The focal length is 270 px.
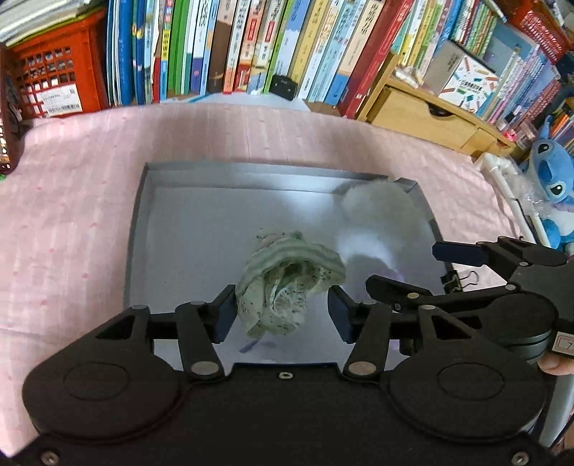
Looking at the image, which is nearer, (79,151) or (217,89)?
(79,151)

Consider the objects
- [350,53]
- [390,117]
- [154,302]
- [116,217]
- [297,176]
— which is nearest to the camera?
[154,302]

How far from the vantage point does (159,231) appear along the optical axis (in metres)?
0.210

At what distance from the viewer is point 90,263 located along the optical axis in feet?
0.588

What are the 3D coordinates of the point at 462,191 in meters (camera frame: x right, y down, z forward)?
(0.298, -0.058, 0.378)

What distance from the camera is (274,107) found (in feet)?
1.127

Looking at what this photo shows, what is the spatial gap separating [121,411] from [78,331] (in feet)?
0.573

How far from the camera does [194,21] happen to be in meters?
0.231

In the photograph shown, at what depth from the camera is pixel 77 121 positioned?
23.7 centimetres

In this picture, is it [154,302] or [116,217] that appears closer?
[154,302]

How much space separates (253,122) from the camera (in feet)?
1.038

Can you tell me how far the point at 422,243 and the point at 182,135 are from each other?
0.296 metres

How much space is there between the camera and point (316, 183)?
265 mm

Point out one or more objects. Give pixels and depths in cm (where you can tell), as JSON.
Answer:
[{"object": "pink sheet", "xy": [72, 201], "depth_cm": 19.7}, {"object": "crumpled green cloth", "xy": [287, 283]}, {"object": "grey tray", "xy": [169, 222], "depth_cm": 21.6}]

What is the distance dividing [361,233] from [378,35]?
26.9cm

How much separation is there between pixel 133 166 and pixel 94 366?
23.3cm

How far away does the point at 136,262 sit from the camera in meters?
0.174

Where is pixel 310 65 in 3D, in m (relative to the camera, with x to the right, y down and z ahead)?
(0.036, -0.230, 0.333)
